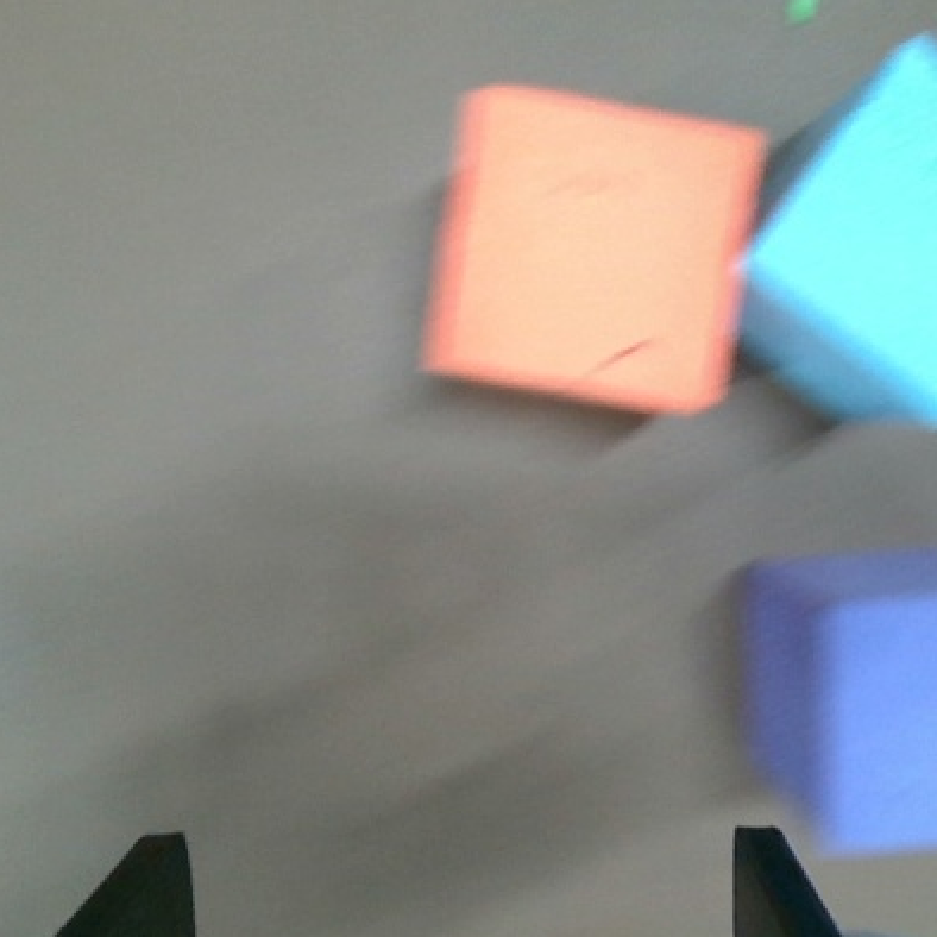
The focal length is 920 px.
Q: Suppose I flip the picture like a mirror. Where does the orange block located at column 595, row 212 land relative to the light blue cube located at column 928, row 224: right or left?
A: right
Q: If a cursor moved straight across the picture from left to right, would it pass the orange block located at column 595, row 212 before the purple cube located at column 912, row 674?
A: yes
Q: After a pan to centre the purple cube located at column 912, row 674 that goes twice as far as needed, on which side of centre does the purple cube located at column 912, row 674 end up, left or right?
A: left
Q: As the wrist camera sees it, which direction, left or right, takes the gripper away from contact with the light blue cube located at column 928, row 224?
A: left
